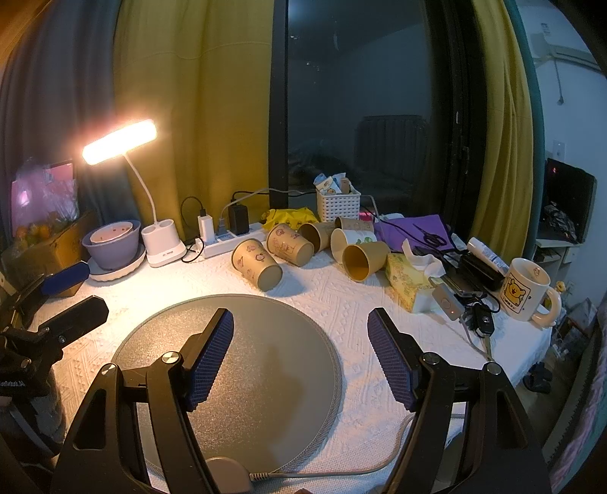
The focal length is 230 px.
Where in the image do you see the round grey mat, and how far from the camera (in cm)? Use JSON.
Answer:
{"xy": [242, 342], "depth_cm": 29.1}

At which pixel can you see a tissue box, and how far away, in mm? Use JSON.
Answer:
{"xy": [411, 287], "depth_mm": 335}

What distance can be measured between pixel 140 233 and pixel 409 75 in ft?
3.46

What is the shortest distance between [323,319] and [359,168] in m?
0.61

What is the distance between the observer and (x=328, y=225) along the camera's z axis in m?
0.53

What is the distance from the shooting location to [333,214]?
0.57 m

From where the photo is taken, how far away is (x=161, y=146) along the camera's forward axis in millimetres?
434

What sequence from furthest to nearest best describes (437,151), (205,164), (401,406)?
(437,151) > (205,164) > (401,406)

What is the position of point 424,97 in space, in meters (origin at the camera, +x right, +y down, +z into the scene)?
(0.510, -0.634, 0.724)

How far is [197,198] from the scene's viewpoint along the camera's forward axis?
522mm

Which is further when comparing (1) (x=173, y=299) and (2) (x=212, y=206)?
(2) (x=212, y=206)

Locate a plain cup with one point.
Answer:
[364,259]

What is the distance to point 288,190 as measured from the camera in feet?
2.18

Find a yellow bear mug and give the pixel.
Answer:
(525, 289)

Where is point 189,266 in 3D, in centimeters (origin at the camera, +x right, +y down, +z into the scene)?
(-24.5, 3.6, 47.2)

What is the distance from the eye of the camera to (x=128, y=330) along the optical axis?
11.42 inches

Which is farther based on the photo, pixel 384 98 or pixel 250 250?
pixel 384 98

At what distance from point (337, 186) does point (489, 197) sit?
724mm

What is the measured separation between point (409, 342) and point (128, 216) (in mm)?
658

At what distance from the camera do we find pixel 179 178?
0.50 meters

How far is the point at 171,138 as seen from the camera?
43.6 cm

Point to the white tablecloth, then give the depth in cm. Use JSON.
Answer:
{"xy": [341, 304], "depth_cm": 36.9}

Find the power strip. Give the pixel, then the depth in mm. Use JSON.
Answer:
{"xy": [231, 238], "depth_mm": 546}
